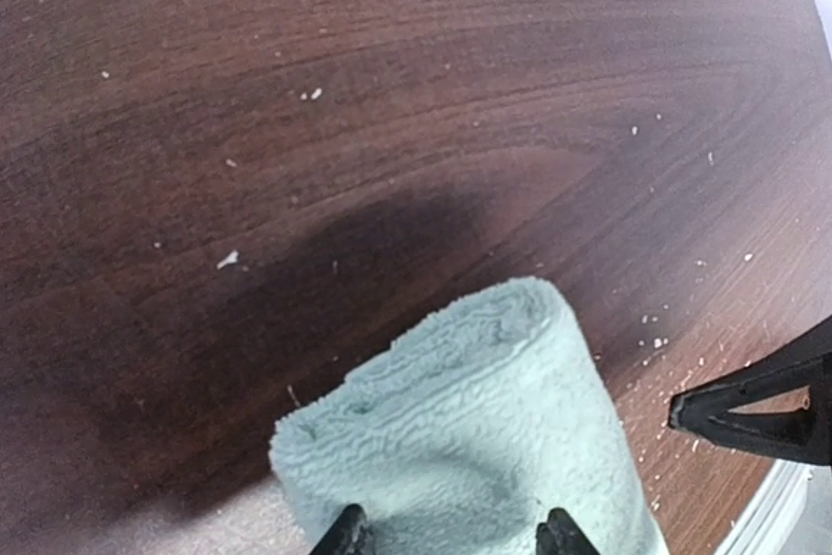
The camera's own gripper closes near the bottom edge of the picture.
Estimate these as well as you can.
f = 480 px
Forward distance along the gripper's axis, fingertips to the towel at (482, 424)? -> 0.010 m.
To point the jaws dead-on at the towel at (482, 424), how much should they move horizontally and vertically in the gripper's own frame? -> Right 0.005 m, then up 0.022 m.
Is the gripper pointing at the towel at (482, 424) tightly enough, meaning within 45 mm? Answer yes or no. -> Yes.
